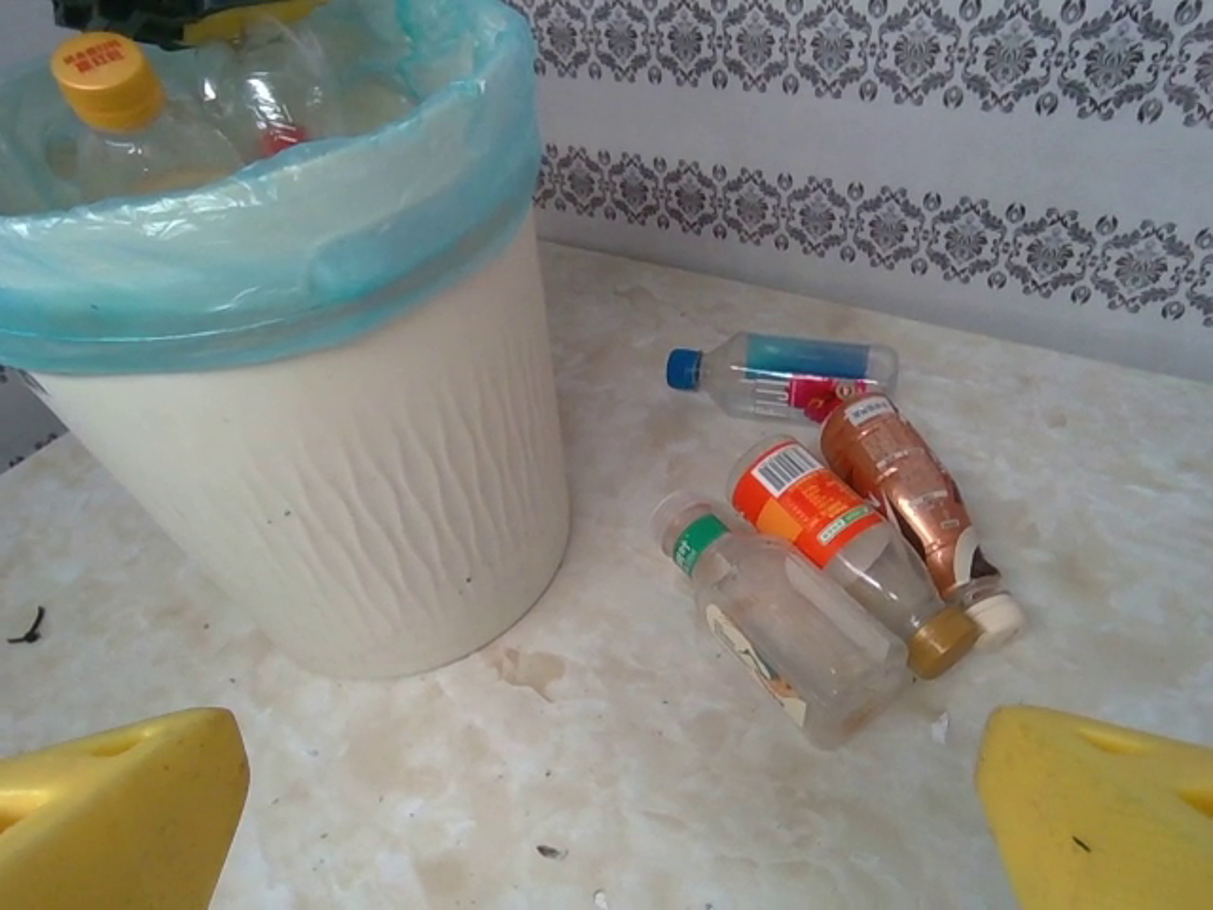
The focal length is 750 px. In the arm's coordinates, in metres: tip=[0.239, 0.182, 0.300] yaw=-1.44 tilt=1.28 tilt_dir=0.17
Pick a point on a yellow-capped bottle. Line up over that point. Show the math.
Yellow-capped bottle: at (162, 127)
Spot straight below the gripper: below the image
Gap right in the image ≈ -0.181 m
Gap up in the image ≈ 0.267 m
Image right, in the arm's axes = (cos(yaw), sin(yaw)) = (cos(-1.44), sin(-1.44)) = (0.130, -0.991)
Image up, in the arm's axes = (-sin(yaw), cos(yaw)) = (0.991, 0.130)
Move = gap right * image right + gap up * image up = -0.181 * (0.130, -0.991) + 0.267 * (0.991, 0.130) = (0.241, 0.214) m
Target = tip + move = (0.239, 0.182) + (0.241, 0.214) = (0.480, 0.396) m
Distance to move = sqrt(0.241^2 + 0.214^2) = 0.322 m
Lined up to begin with (within 0.02 m)? 0.322 >= 0.02, so no
